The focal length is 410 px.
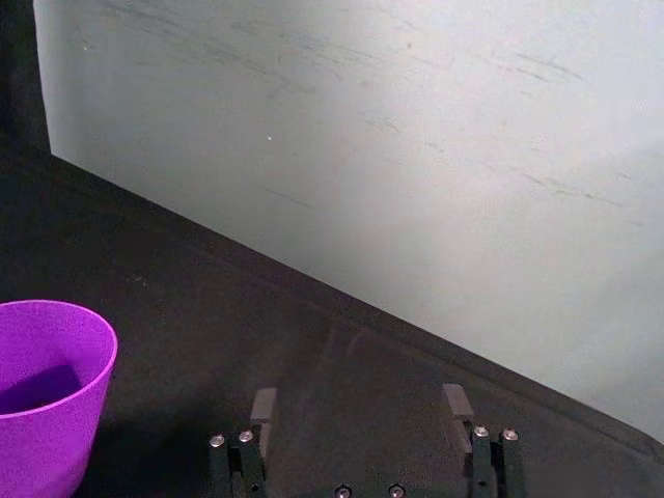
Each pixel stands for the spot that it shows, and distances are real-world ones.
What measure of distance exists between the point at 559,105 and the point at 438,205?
214 millimetres

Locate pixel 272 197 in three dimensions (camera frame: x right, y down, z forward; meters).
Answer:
(-0.107, -0.094, 0.741)

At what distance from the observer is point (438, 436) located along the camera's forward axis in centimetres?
29.7

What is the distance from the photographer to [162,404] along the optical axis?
0.834ft

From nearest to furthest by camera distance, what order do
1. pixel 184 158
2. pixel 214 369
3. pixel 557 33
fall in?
pixel 214 369 → pixel 557 33 → pixel 184 158

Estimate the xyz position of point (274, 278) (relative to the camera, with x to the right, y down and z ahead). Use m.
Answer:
(-0.055, 0.028, 0.399)

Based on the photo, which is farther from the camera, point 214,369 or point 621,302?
point 621,302

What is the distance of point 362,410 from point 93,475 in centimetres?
16.9

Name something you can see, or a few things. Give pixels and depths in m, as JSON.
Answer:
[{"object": "cup", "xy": [47, 387], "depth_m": 0.202}]

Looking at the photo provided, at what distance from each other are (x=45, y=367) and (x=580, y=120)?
0.638m

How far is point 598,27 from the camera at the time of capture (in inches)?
20.04

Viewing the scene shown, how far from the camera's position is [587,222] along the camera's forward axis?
593 millimetres

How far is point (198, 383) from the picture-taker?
27.4cm

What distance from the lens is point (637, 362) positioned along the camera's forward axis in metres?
0.644

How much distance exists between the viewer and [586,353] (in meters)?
0.664

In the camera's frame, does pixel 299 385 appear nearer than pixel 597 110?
Yes

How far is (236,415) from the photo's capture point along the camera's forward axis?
0.859 ft

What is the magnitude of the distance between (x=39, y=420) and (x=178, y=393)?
0.417 ft
